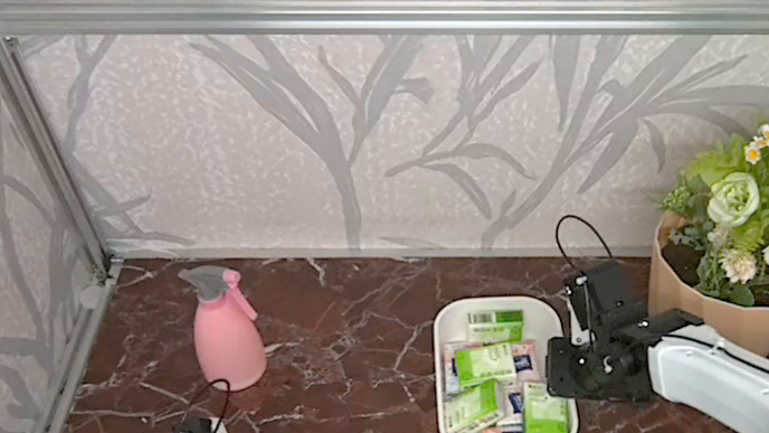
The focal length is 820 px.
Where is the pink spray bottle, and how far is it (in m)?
(226, 332), 1.007 m
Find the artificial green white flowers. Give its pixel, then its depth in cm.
(757, 204), 89.8 cm
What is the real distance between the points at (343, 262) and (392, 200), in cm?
12.0
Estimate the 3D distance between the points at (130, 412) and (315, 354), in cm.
24.7
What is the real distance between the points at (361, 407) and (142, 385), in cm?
29.4
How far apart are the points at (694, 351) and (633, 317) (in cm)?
11.5
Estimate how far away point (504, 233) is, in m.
1.246
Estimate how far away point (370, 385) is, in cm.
108.5
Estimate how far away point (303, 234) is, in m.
1.247
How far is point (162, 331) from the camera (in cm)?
114.0
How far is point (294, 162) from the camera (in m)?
1.150
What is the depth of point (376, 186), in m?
1.184
